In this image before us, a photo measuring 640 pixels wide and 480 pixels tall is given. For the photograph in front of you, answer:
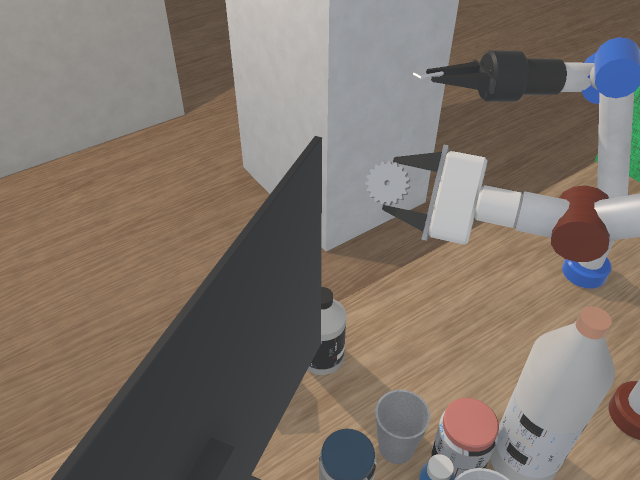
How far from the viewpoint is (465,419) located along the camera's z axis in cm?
75.4

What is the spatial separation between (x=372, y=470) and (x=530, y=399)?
203 millimetres

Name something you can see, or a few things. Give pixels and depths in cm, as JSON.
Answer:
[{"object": "cup", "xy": [402, 422], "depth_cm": 83.6}, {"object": "gear", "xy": [393, 188], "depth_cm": 74.6}]

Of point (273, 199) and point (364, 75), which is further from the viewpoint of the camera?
point (364, 75)

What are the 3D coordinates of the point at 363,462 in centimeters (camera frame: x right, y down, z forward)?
(5.1, 26.2, 71.0)

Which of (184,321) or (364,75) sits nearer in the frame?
(184,321)

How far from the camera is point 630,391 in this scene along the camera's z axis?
0.862 metres

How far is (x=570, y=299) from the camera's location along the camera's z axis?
102.8 cm

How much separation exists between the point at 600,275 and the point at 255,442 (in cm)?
66.5

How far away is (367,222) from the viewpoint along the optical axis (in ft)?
6.991

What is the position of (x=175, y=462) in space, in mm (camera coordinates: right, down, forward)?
(-118, 182, 494)

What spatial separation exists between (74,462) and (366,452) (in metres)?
0.429

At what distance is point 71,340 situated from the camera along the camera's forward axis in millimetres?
1824

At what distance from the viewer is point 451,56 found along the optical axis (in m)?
3.091

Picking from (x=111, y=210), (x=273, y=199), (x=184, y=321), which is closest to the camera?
(x=184, y=321)

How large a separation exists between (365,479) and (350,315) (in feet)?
1.079

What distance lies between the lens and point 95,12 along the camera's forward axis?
2211 millimetres

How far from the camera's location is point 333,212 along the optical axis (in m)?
1.982
